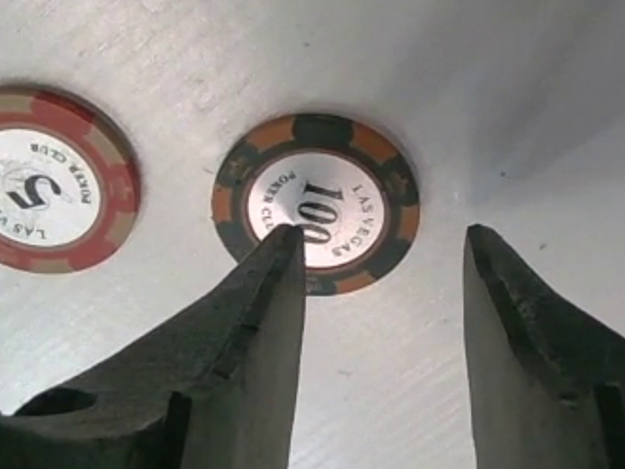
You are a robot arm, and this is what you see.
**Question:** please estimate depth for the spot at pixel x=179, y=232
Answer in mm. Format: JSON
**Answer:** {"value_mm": 168}

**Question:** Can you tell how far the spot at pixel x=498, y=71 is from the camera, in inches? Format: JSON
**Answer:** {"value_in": 5.6}

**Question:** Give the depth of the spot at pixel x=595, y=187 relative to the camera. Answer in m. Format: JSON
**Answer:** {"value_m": 0.153}

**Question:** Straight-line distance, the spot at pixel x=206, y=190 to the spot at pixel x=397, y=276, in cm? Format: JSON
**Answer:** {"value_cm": 4.2}

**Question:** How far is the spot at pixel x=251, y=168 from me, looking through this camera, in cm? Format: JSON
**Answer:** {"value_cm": 15.6}

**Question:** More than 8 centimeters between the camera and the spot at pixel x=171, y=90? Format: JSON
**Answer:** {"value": true}

